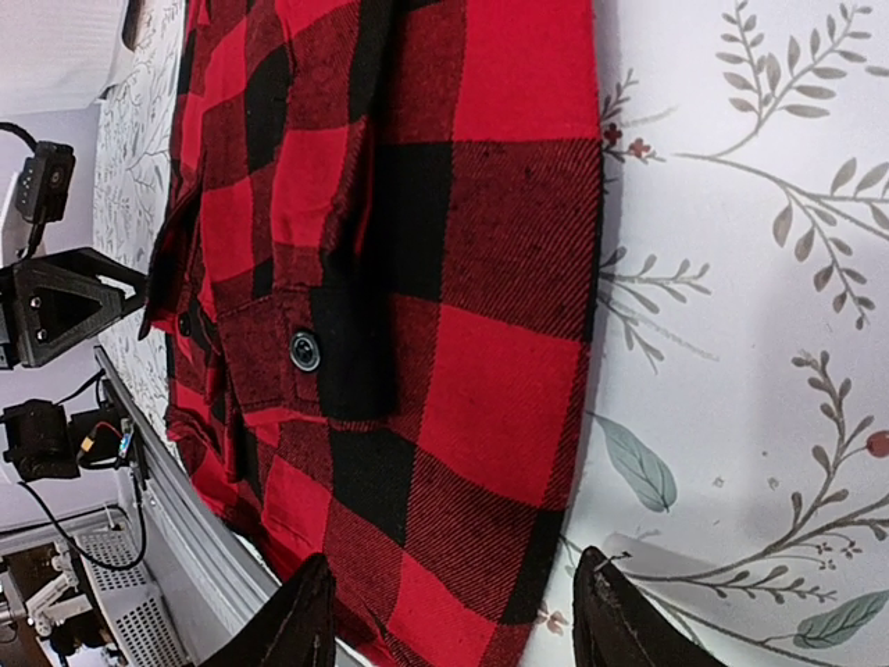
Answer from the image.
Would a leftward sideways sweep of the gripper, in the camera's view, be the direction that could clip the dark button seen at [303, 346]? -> yes
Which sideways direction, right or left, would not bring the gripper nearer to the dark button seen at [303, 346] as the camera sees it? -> right
